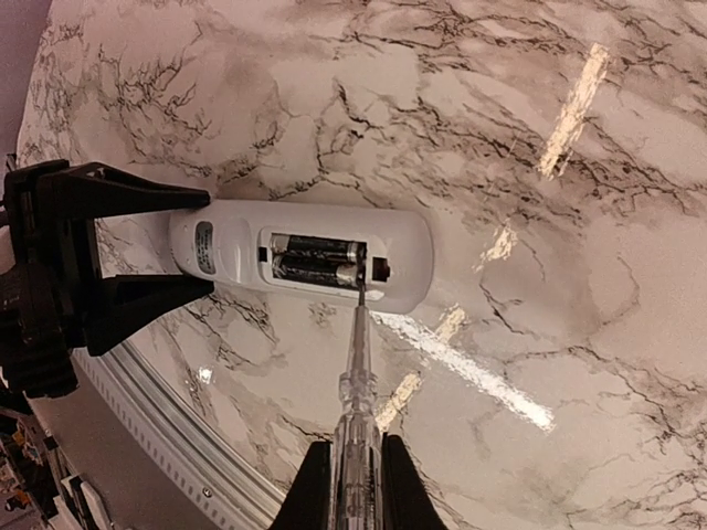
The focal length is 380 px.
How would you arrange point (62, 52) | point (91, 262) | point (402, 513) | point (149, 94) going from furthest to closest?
point (62, 52), point (149, 94), point (91, 262), point (402, 513)

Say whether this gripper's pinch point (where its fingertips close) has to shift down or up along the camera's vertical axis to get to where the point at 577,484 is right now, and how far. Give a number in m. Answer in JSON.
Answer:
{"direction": "down", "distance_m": 0.059}

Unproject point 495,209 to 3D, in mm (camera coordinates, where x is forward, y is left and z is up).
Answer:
(147, -62, 22)

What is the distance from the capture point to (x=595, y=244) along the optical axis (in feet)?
0.424

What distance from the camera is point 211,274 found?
19.0cm

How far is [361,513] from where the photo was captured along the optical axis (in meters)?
0.068

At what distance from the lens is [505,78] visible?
0.441ft

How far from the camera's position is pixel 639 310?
123 mm

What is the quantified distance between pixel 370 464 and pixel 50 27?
0.595m

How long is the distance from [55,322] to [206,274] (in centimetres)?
10.5

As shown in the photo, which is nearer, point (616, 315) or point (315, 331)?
point (616, 315)

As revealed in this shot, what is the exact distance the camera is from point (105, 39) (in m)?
0.262

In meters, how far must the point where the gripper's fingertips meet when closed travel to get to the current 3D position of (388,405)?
0.096

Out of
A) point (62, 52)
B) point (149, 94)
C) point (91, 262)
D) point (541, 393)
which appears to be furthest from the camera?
point (62, 52)

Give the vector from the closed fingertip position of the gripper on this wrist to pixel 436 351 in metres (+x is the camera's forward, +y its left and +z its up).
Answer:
(0.075, -0.040, 0.010)

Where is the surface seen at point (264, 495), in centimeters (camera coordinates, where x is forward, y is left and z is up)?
(24.8, 6.1, -17.7)

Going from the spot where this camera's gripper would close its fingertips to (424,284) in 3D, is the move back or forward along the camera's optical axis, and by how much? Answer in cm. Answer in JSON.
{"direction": "forward", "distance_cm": 6.6}

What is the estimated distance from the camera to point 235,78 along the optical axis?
0.197 metres

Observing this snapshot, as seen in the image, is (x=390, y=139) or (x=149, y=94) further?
(x=149, y=94)

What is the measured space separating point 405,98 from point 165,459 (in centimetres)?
36.9

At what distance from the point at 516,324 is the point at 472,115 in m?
0.089

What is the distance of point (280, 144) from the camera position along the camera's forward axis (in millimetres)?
190

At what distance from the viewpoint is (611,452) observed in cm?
13.4

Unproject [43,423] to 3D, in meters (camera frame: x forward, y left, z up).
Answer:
(0.588, 0.646, -0.346)

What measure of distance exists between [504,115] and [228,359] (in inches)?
8.29

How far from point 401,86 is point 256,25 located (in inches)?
3.88
